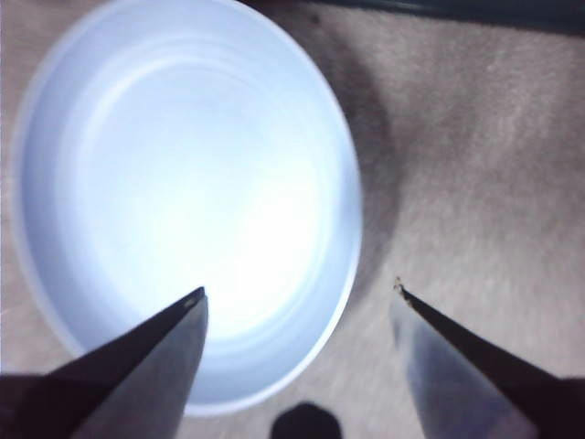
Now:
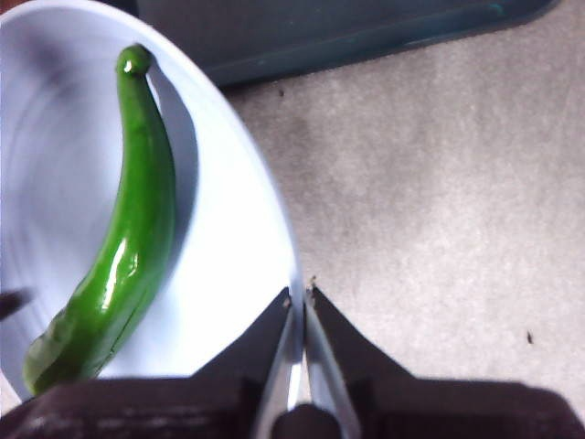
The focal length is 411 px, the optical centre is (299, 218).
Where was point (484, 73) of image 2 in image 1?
[544, 77]
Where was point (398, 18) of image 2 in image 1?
out of view
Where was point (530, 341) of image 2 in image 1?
hidden
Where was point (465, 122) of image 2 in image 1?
[505, 122]
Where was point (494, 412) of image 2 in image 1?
on the gripper
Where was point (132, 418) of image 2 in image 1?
on the gripper
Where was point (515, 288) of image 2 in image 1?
[488, 307]
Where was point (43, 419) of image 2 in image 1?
on the gripper
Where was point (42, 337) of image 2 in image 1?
out of view
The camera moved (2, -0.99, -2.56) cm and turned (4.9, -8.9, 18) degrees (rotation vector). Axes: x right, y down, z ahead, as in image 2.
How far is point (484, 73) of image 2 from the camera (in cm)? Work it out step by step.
In image 1: (544, 77)
Lens distortion: small
With the camera's turn undone = (544, 77) rotated by (-4.9, 8.9, -18) degrees = (571, 20)
Shift in x = 571 - 484 = 87 px
Pixels from centre = 571 - 299 = 272 px
Depth = (focal length · move right - pixels from centre · move ahead) / shift = (411 · 2 - 272 · (-2.56)) / 87 = (822 - (-696.32)) / 87 = 1518.32 / 87 = 17.5 cm
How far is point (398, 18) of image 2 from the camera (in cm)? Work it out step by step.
In image 1: out of view, so can't triangulate
Estimated depth ≈ 18.1 cm
